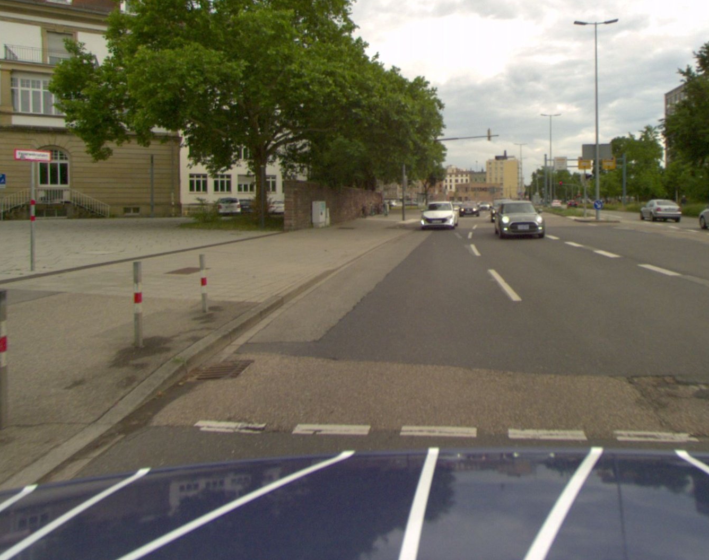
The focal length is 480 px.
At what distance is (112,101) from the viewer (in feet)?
76.8

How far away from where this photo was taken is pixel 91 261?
1310 centimetres

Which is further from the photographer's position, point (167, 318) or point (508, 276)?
point (508, 276)

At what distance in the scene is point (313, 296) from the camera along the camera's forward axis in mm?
9016

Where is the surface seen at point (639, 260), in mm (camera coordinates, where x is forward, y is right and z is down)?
(11143, 7172, -436)

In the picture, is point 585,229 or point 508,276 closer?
point 508,276

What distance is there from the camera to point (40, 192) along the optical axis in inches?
1375

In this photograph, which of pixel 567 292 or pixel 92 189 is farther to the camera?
pixel 92 189

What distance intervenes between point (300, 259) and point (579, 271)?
739 centimetres

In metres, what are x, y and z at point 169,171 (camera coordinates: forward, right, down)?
(36.79, -12.89, -8.00)

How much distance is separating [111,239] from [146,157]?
19.8 metres

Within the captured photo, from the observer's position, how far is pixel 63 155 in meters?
34.9

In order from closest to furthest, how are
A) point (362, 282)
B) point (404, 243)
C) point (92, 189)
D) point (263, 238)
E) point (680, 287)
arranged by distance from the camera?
1. point (680, 287)
2. point (362, 282)
3. point (404, 243)
4. point (263, 238)
5. point (92, 189)

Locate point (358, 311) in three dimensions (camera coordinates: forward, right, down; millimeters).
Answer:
(7733, 133, 456)

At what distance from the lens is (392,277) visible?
1071 centimetres

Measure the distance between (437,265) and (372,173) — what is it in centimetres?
3805

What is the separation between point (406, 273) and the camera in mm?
10918

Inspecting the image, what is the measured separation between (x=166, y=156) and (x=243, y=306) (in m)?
32.3

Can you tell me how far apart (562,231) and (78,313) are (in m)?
18.7

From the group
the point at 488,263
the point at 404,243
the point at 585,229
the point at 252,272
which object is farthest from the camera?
the point at 585,229

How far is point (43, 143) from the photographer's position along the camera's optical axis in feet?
112

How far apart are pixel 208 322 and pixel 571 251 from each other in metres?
10.8

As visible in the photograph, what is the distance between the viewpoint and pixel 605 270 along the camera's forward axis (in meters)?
10.0
